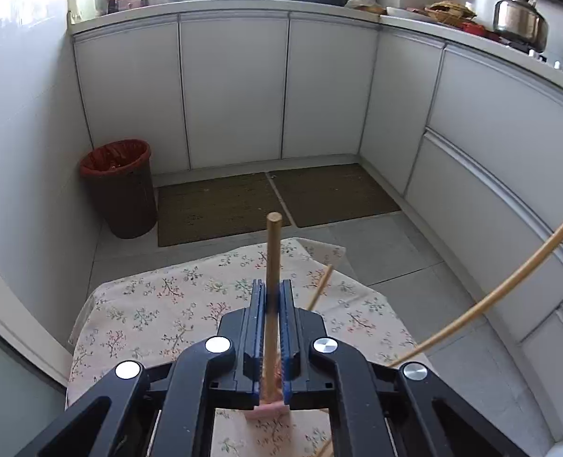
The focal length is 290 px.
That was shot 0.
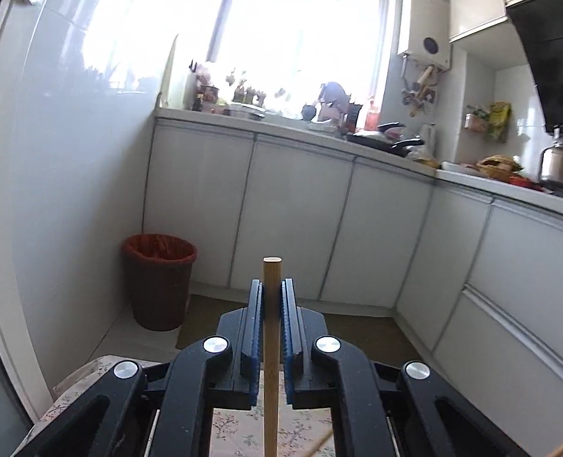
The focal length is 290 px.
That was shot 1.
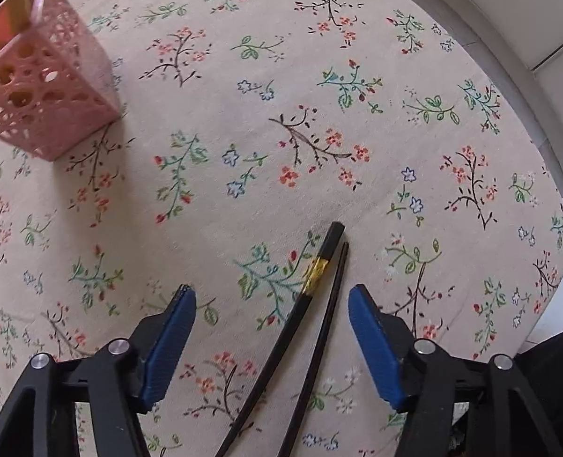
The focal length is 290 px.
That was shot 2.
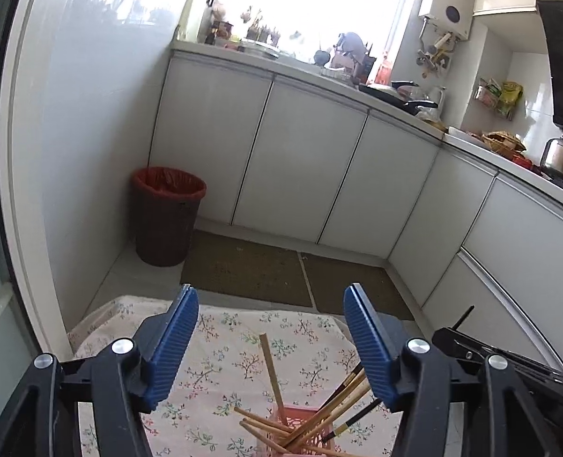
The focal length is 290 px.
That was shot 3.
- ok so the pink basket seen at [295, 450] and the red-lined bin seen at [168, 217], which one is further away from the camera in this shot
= red-lined bin
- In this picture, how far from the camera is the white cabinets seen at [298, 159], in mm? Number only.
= 1131
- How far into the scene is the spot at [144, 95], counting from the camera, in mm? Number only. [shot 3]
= 784
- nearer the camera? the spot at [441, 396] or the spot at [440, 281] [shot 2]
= spot at [441, 396]
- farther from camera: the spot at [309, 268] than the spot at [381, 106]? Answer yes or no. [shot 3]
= yes
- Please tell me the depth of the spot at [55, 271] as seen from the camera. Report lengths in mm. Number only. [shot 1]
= 509
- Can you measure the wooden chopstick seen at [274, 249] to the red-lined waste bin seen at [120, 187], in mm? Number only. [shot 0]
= 888
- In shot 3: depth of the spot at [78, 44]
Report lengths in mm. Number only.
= 332
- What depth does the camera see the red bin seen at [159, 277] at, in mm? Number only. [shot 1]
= 875
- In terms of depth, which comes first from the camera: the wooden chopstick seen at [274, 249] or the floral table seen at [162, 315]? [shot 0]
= wooden chopstick
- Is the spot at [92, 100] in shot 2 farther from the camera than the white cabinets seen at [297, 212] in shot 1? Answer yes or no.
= no
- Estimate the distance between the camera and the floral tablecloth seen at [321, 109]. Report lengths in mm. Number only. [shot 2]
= 163
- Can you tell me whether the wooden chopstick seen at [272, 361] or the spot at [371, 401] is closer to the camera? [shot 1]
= spot at [371, 401]
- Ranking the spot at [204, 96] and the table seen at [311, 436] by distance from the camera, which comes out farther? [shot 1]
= spot at [204, 96]
